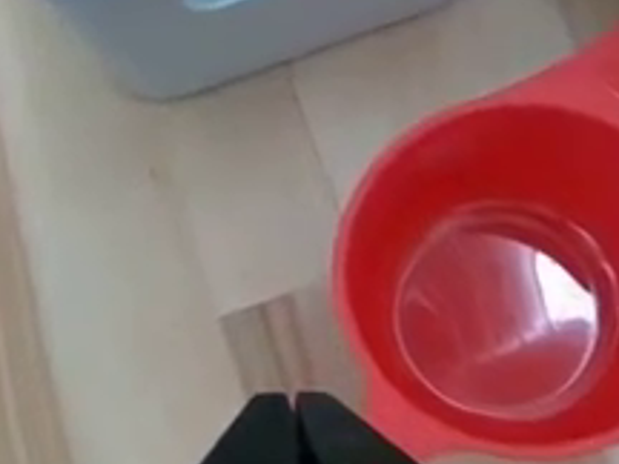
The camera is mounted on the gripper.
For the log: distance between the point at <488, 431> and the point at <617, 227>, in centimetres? They're about 6.3 centimetres apart.
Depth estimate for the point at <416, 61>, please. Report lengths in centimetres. Roughly 29.4 centimetres from the viewpoint.
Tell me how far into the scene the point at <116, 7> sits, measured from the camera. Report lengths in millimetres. Looks like 231 millimetres.
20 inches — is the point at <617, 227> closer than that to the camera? yes
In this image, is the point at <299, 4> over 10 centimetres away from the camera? yes
